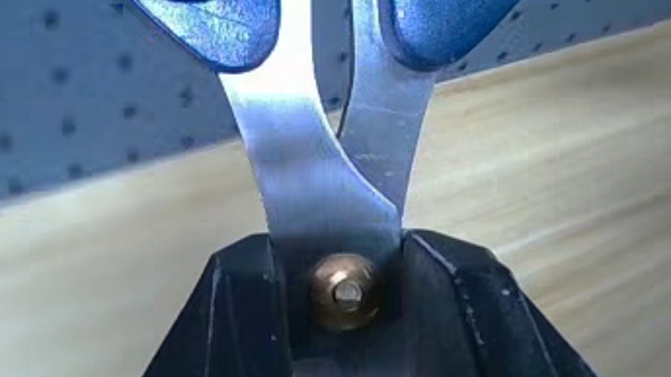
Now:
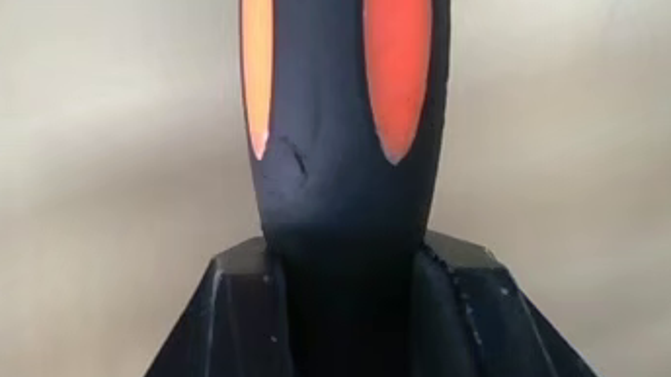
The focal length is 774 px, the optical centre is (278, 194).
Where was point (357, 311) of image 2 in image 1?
moved
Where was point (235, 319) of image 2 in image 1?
on the gripper
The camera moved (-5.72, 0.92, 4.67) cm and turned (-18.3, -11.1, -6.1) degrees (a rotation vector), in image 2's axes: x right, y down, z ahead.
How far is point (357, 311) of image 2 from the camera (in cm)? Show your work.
Same point in image 1: it moved, so can't triangulate
Depth ≈ 9.0 cm
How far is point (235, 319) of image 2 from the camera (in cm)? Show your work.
Same point in image 1: it moves with the camera, so can't triangulate
Depth ≈ 7.5 cm
